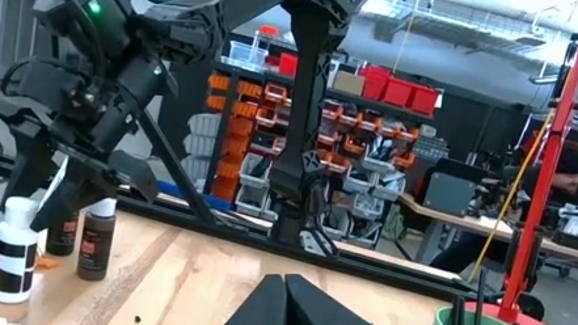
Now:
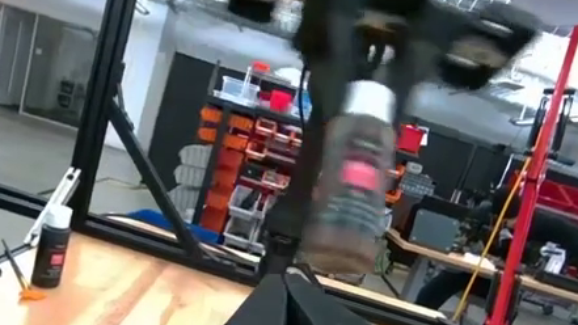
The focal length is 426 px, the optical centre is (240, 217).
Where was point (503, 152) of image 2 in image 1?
[522, 112]
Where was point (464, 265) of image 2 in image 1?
[480, 228]
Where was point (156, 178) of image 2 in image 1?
[168, 149]
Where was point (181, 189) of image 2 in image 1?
[191, 159]
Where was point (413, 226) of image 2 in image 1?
[427, 189]
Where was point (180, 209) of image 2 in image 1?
[191, 178]
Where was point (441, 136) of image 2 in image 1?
[455, 98]
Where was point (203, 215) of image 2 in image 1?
[214, 184]
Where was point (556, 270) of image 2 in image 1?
[575, 232]
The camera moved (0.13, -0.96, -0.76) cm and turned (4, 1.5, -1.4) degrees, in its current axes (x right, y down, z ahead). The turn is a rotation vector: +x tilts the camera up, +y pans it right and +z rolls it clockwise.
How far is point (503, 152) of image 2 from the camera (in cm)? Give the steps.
Same point in image 1: (522, 112)
Lens distortion: small
Without the rotation = (522, 112) rotated by (-4, -1.5, 1.4) degrees = (505, 151)
Parallax in x = 505 - 503 = 2 px, too small to triangulate
Estimated depth ≈ 359.4 cm
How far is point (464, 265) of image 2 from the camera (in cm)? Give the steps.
Same point in image 1: (480, 228)
Lens distortion: small
Without the rotation = (480, 228) rotated by (-4, -1.5, 1.4) degrees = (466, 263)
Parallax in x = 466 - 464 = 2 px, too small to triangulate
Estimated depth ≈ 200.8 cm
